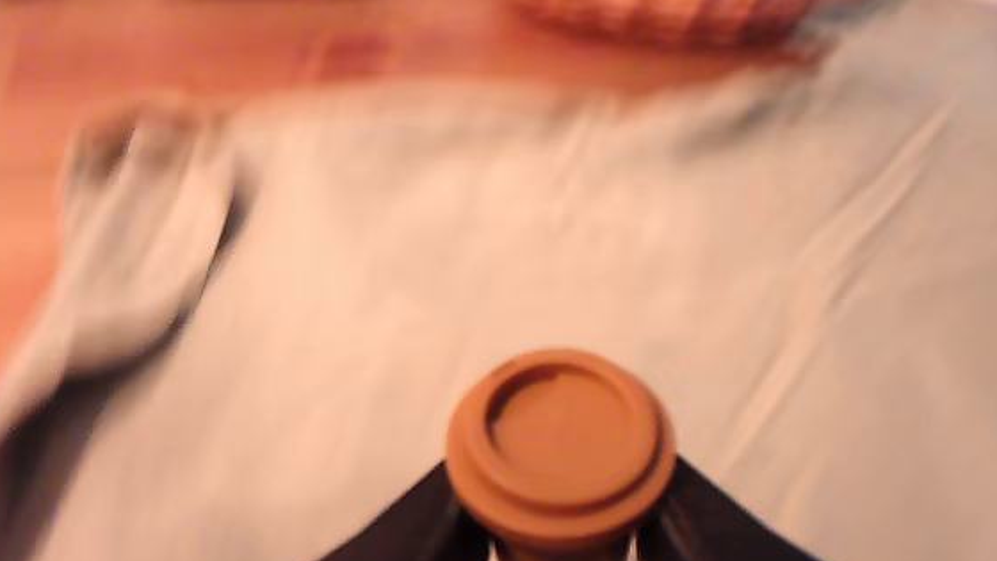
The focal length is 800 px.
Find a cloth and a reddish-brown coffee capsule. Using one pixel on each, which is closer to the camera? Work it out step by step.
Cloth: at (834, 257), depth ≈ 30.7 cm
Reddish-brown coffee capsule: at (561, 458), depth ≈ 9.8 cm
Compare the depths: 9.8 < 30.7
Answer: reddish-brown coffee capsule
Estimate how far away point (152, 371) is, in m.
0.22
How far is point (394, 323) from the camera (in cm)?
24.7
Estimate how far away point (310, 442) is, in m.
0.21
